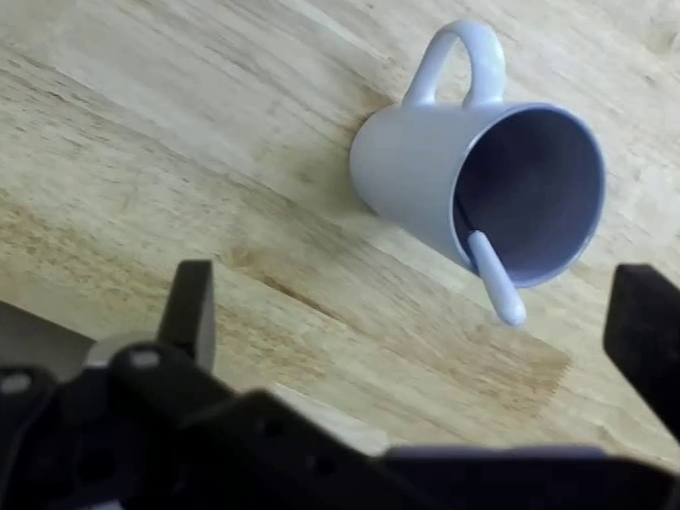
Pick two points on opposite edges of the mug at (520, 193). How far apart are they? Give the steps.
True size: about 12.0 cm
Edge pixels: (405, 97), (584, 247)
Size in the image = sqrt((584 - 405)^2 + (247 - 97)^2) = 234 px
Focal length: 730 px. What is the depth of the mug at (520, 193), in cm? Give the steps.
Depth = focal length * true size / size in the image = 730 * 12.0 / 234 = 37.4 cm
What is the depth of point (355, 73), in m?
0.428
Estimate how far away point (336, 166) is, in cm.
43.6
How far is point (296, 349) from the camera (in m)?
0.453
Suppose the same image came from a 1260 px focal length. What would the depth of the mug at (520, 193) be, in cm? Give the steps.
Depth = focal length * true size / size in the image = 1260 * 12.0 / 234 = 64.6 cm
